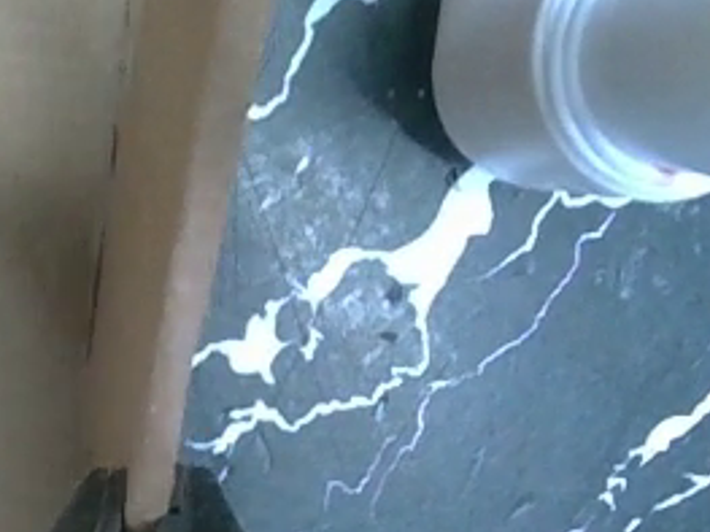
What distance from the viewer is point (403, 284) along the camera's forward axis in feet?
0.612

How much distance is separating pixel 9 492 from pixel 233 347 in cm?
4.1

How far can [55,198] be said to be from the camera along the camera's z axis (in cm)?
16.7

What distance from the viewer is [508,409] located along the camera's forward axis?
0.194 m

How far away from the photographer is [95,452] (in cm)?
16.2

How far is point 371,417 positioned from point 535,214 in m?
0.041

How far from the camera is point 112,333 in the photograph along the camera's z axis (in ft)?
0.504

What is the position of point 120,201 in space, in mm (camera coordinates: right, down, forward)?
(-33, -9, 160)

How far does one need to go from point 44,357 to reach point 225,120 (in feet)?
0.229

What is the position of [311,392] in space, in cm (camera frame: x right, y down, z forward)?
(-0.7, 2.0, 18.5)

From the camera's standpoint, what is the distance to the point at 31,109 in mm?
164

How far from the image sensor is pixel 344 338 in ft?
0.608

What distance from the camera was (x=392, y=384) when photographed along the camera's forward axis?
0.618ft

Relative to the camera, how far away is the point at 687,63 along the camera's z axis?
0.115 meters

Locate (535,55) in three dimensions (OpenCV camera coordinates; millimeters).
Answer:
(20, -23, 138)
